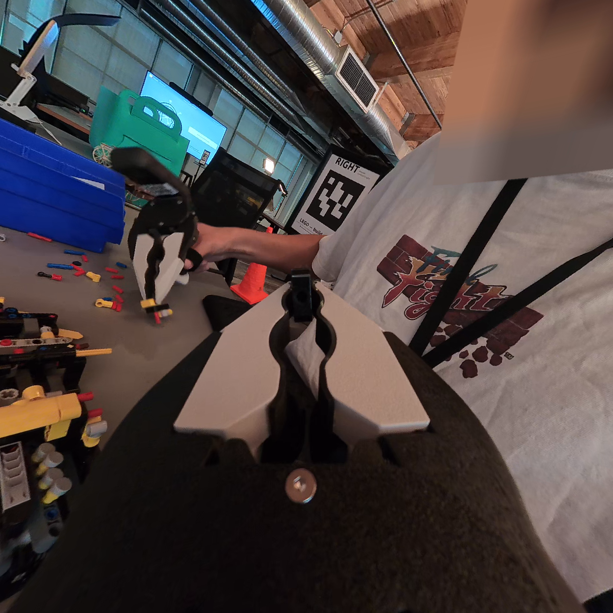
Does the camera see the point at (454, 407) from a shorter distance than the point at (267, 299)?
yes

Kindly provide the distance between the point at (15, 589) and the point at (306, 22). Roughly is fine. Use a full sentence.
The direct distance between the point at (15, 589) and the point at (306, 22) works out to 420 cm.

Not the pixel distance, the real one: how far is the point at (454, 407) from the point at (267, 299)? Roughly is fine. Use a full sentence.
The real-world distance between the point at (454, 407) and the point at (267, 299) is approximately 8 cm.

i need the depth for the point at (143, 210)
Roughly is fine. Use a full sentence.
The distance between the lens and the point at (143, 210) is 37 cm.

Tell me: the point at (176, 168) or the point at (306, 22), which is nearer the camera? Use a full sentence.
In the comparison between the point at (176, 168) and the point at (306, 22), the closer to the camera is the point at (176, 168).

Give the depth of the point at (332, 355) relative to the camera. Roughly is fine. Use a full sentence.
Seen from the camera, the point at (332, 355) lies at a depth of 8 cm.

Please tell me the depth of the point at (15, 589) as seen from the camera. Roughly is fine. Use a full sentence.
The distance between the camera and the point at (15, 589) comes out to 11 cm.

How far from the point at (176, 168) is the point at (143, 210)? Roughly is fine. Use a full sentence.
In the real scene, the point at (143, 210) and the point at (176, 168) are separated by 106 cm, point to point.

